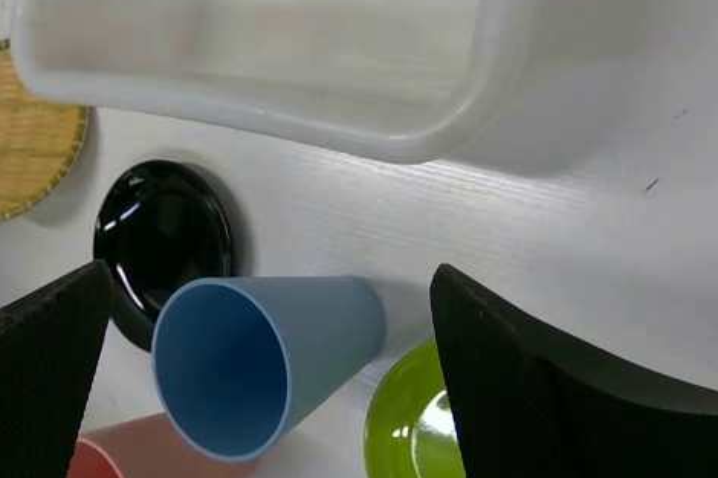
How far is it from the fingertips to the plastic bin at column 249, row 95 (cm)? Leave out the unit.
14.3
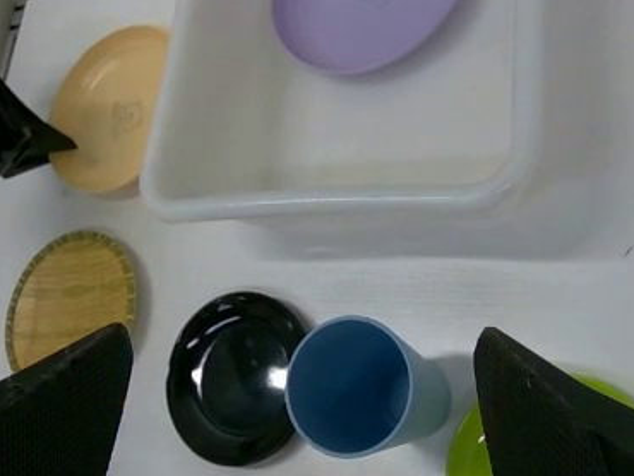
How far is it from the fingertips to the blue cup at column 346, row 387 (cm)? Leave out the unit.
34.5
